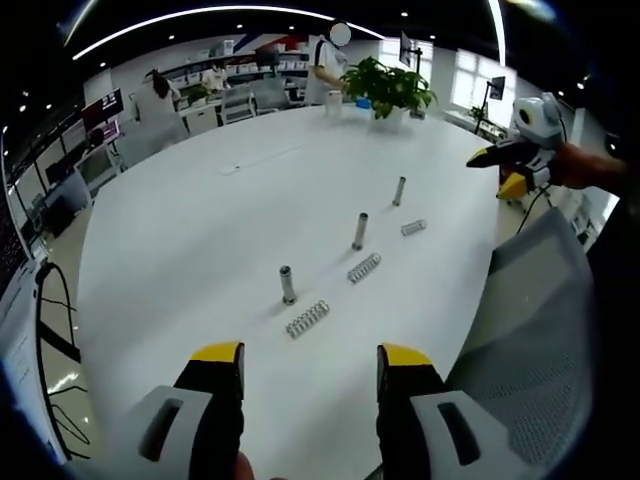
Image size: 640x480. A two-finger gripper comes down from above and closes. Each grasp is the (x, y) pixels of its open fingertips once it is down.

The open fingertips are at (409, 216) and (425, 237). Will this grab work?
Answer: Yes

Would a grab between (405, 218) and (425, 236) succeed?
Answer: Yes

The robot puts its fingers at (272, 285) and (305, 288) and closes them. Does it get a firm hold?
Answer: Yes

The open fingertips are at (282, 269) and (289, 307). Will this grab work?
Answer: Yes

